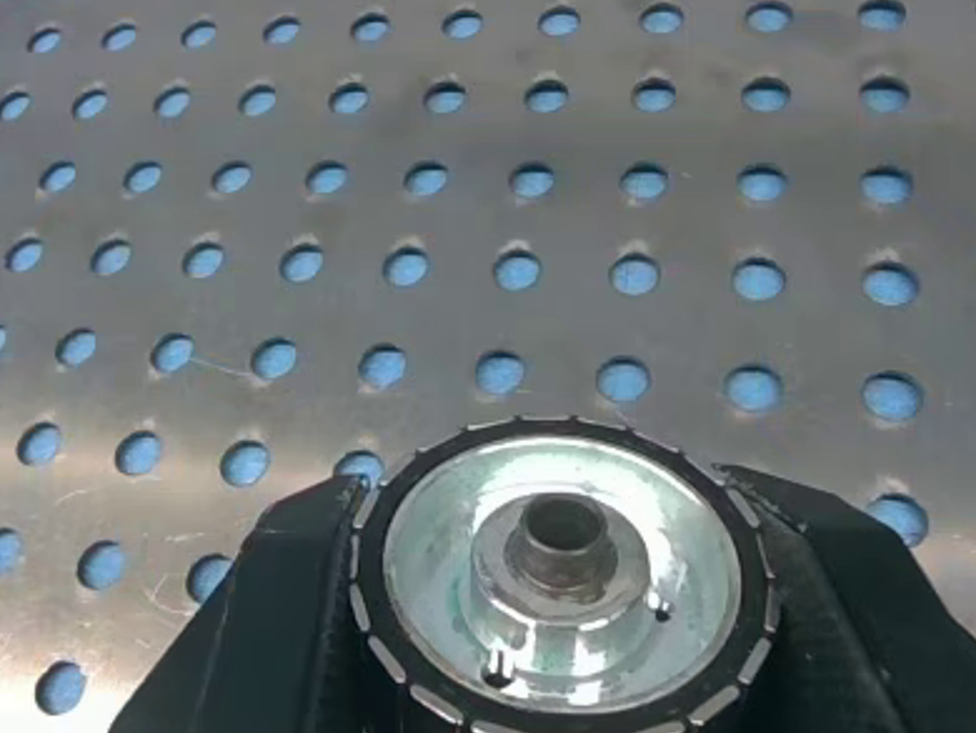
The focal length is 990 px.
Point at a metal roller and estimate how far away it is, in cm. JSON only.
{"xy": [566, 611], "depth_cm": 7.9}
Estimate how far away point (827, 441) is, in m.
0.12
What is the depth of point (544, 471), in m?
0.09
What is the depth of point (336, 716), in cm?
7.0
